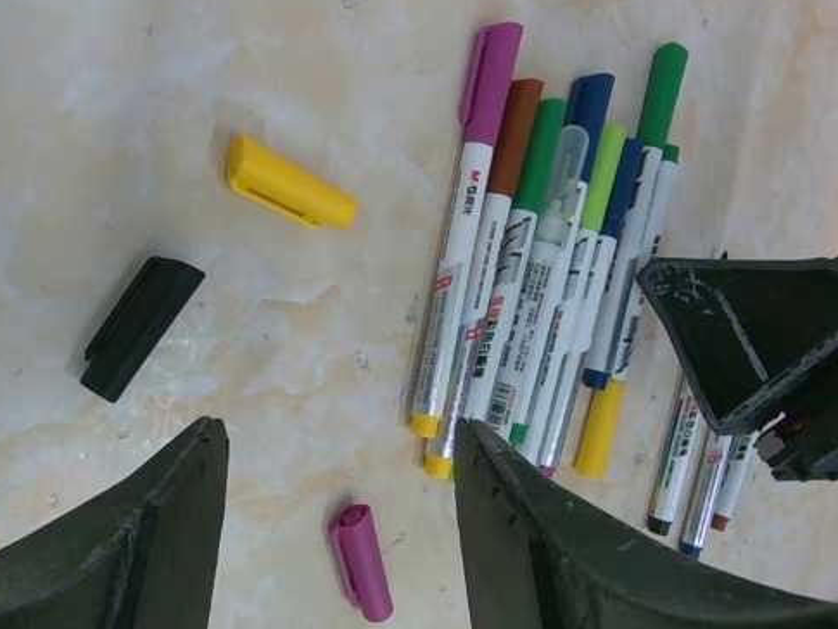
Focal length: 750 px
Measured against the claw, the pen located at (x=496, y=38) lies right.
Along where the gripper points, the separation between its tips and the pen located at (x=496, y=38) is 15.3 centimetres.
The depth of the yellow cap located at (x=268, y=180) is 20.5 centimetres.
The left/right displacement of the magenta cap located at (x=355, y=534) relative to the tool tip is 0.5 centimetres right.
Aligning the TCP with the yellow cap located at (x=268, y=180) requires a shift to the left.
To be level with the magenta cap located at (x=355, y=534), the gripper must still advance 2.6 centimetres.
